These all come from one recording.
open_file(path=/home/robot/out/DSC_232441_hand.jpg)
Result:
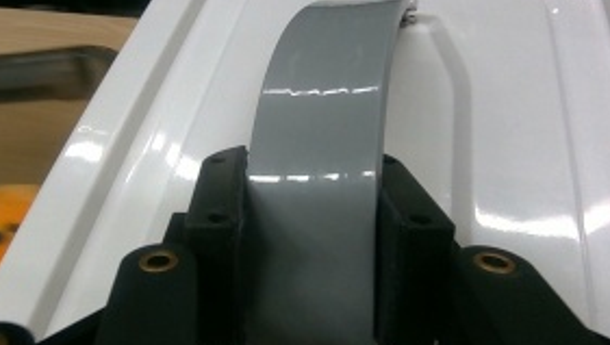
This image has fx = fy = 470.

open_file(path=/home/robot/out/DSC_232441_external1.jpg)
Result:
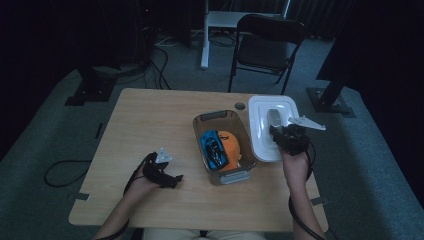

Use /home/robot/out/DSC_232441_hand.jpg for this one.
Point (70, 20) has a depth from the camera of 19.3 in.
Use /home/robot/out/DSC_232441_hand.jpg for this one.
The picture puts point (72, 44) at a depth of 18.1 in.
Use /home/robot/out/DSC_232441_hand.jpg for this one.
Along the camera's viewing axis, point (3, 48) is 18.1 in out.
